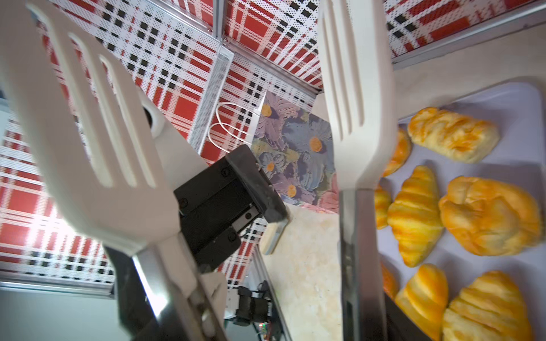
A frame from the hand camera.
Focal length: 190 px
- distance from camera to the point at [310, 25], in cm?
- Depth: 52.3 cm.
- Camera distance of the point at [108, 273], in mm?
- 771 mm, roughly.
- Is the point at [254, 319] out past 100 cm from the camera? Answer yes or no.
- no
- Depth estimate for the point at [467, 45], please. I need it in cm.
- The depth is 34.1 cm.
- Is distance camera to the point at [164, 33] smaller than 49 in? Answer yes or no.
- yes
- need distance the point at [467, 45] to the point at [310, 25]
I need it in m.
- Estimated: 0.346 m.
